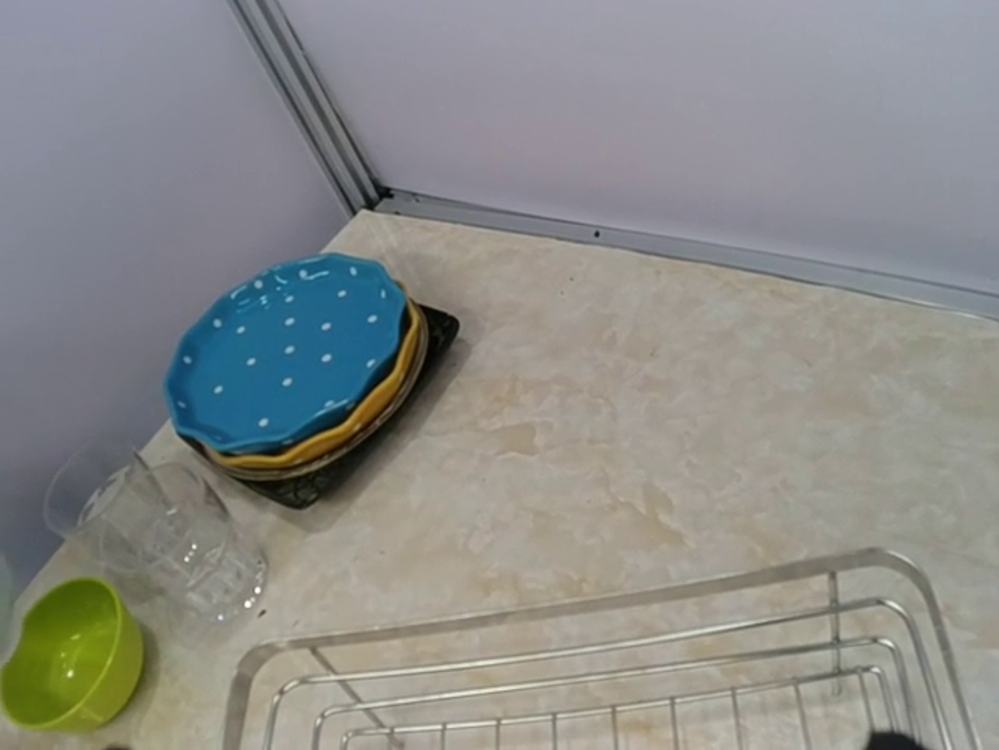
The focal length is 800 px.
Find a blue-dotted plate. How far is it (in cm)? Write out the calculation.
Position in the image: (278, 360)
Edges: (173, 421), (400, 290)
Size in pixels = √((400 − 173)² + (421 − 290)²) = 262 px
Actual size ≈ 19.6 cm
Distance = focal length × actual size ÷ size in pixels = 800 × 19.6 ÷ 262 = 59.8 cm
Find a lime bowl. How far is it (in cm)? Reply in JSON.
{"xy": [74, 667], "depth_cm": 52.4}
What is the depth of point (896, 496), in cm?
41.6
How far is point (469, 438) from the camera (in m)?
0.556
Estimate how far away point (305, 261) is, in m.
0.653
